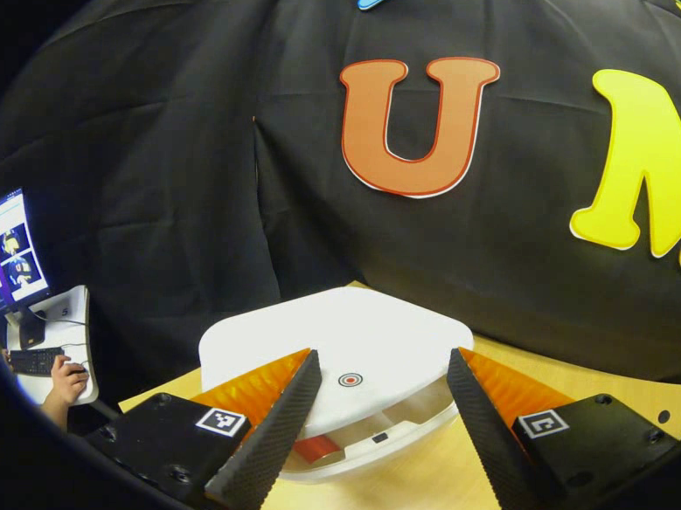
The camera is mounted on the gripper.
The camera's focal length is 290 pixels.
Looking at this photo, what's the depth of pixel (529, 406) (centimeters)? Reply in plain English. As far as I can tell, pixel (529, 406) is 7.2 cm from the camera.
Taking depth into account, what's the distance between pixel (566, 122) and pixel (529, 406) (centimeters)? Reply in plain English. As the crow flies, pixel (566, 122) to pixel (529, 406) is 39.1 cm.
Is pixel (315, 322) less than 10 cm out from the lens? No.
What depth does the camera see pixel (546, 145) at (centimeters)? Reply in plain English. The estimated depth of pixel (546, 145) from the camera is 27.5 cm.
Range to pixel (195, 376) (centimeters)? Reply in plain English. In this image, the depth of pixel (195, 376) is roughly 45.3 cm.
